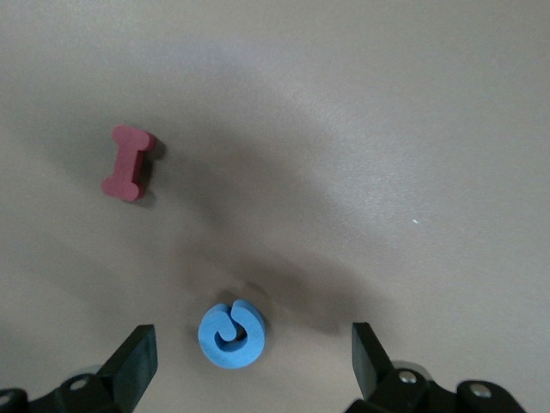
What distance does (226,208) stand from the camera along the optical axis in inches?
6.08

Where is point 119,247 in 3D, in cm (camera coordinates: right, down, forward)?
(-7.5, 1.9, 15.6)

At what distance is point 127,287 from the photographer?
159mm

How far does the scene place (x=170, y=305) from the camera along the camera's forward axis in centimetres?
16.1

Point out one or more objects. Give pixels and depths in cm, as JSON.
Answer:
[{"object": "blue curled letter", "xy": [230, 333], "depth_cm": 15.2}]

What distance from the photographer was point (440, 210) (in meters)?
0.155

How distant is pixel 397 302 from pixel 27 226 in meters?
0.180

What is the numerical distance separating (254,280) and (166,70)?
0.104m

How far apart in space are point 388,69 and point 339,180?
2.08 inches

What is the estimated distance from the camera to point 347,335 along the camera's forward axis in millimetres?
163

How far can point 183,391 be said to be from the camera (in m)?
0.167

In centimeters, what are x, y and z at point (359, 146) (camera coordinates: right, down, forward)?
(3.7, -2.8, 15.0)

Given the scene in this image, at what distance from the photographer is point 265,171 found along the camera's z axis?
152 mm

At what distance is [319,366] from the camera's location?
0.165m

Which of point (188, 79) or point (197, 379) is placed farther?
point (197, 379)

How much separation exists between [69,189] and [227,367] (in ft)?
0.360
